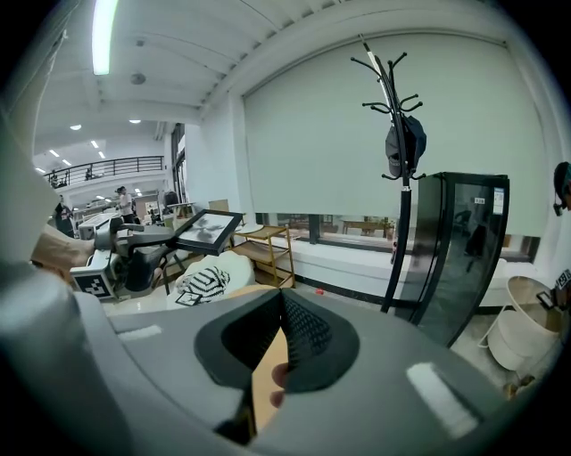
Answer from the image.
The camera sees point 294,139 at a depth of 1.265 m.
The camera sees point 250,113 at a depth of 1.539 m.
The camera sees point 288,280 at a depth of 1.245 m.
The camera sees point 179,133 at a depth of 3.776 m.
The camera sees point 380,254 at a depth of 1.039 m.
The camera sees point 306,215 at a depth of 1.594 m.
